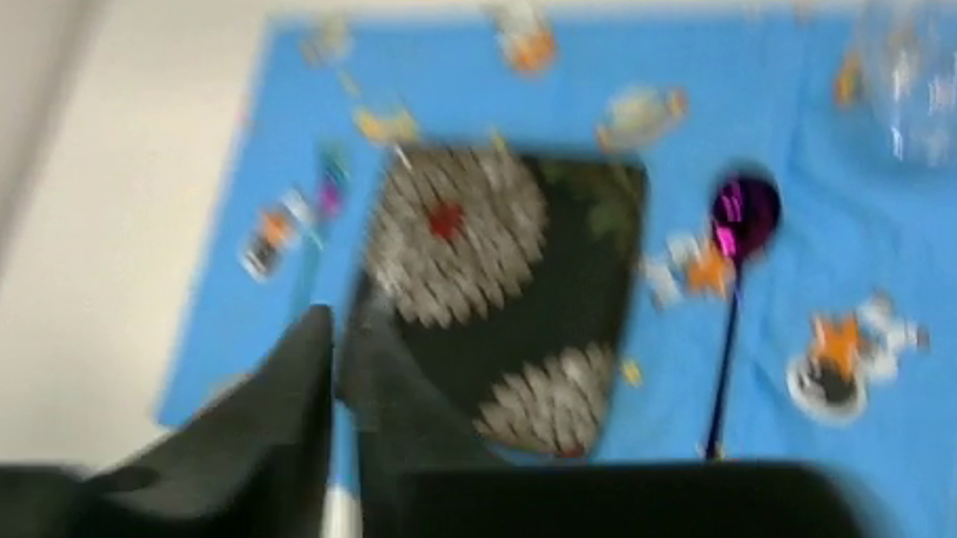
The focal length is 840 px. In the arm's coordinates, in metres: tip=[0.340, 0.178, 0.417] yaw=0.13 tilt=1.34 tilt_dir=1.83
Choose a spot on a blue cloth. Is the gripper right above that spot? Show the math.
Blue cloth: pixel (932, 452)
Going straight down, the gripper lands at: (716, 504)
Offset right in the image ~ 0.112 m
Offset up in the image ~ 0.019 m
Image right, in the arm's axes = (cos(yaw), sin(yaw)) = (cos(0.13), sin(0.13)) = (0.992, 0.130)
Image up, in the arm's axes = (-sin(yaw), cos(yaw)) = (-0.130, 0.992)
Move = offset right * image right + offset up * image up = 0.112 * (0.992, 0.130) + 0.019 * (-0.130, 0.992) = (0.109, 0.033) m
Target = tip + move = (0.340, 0.178) + (0.109, 0.033) = (0.449, 0.211) m
Length of the move = sqrt(0.109**2 + 0.033**2) = 0.114 m
Lined up (within 0.02 m)? 0.114 >= 0.02, so no
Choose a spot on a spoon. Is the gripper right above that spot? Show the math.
Spoon: pixel (745, 209)
Going straight down, the gripper lands at: (716, 504)
Offset right in the image ~ 0.047 m
Offset up in the image ~ 0.174 m
Image right, in the arm's axes = (cos(yaw), sin(yaw)) = (cos(0.13), sin(0.13)) = (0.992, 0.130)
Image up, in the arm's axes = (-sin(yaw), cos(yaw)) = (-0.130, 0.992)
Move = offset right * image right + offset up * image up = 0.047 * (0.992, 0.130) + 0.174 * (-0.130, 0.992) = (0.024, 0.179) m
Target = tip + move = (0.340, 0.178) + (0.024, 0.179) = (0.364, 0.357) m
Length of the move = sqrt(0.024**2 + 0.179**2) = 0.181 m
Lined up (within 0.02 m)? 0.181 >= 0.02, so no
